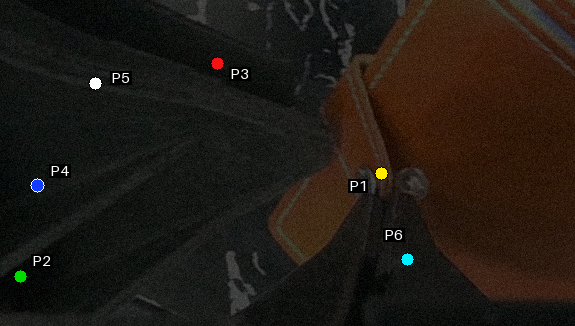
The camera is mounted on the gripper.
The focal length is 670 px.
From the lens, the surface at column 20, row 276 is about 13.8 centimeters away.
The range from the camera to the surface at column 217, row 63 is 16.2 centimeters.
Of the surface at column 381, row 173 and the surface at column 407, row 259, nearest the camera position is the surface at column 407, row 259.
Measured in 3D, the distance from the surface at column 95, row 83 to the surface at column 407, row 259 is 5.8 centimeters.
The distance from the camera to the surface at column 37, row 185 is 12.9 centimeters.
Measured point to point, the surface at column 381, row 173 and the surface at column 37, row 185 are 6.8 centimeters apart.
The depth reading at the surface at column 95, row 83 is 11.5 centimeters.
